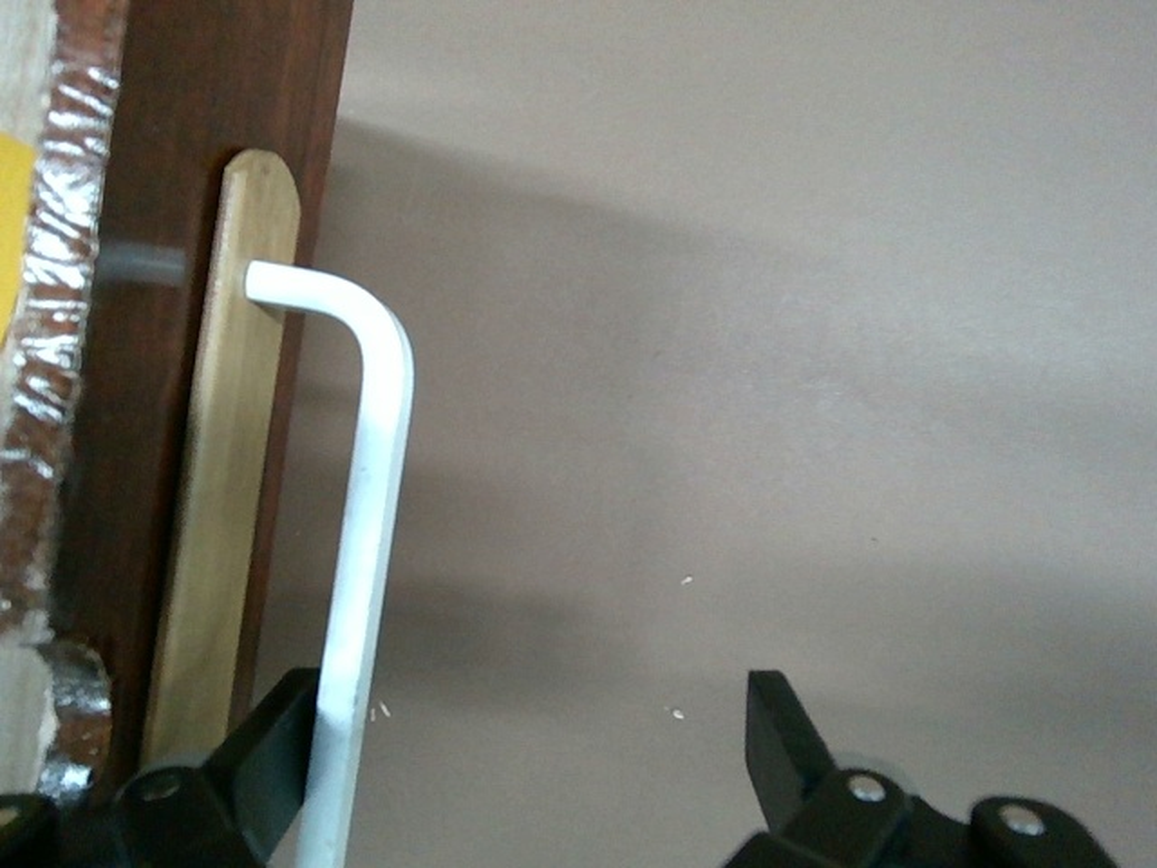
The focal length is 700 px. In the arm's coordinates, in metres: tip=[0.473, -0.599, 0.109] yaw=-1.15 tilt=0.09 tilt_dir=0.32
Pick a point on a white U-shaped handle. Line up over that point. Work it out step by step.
White U-shaped handle: pixel (291, 288)
Spot straight below the gripper: (556, 597)
Error right in the image ≈ -0.043 m
Error up in the image ≈ 0.093 m
Image right, in the arm's axes = (cos(yaw), sin(yaw)) = (cos(-1.15), sin(-1.15)) = (0.408, -0.913)
Image up, in the arm's axes = (-sin(yaw), cos(yaw)) = (0.913, 0.408)
Move = error right · image right + error up · image up = -0.043 · (0.408, -0.913) + 0.093 · (0.913, 0.408) = (0.067, 0.077) m
Target = tip + move = (0.473, -0.599) + (0.067, 0.077) = (0.540, -0.522) m
Distance to move = √(0.067² + 0.077²) = 0.102 m
Lined up already (within 0.02 m)? 0.102 ≥ 0.02, so no
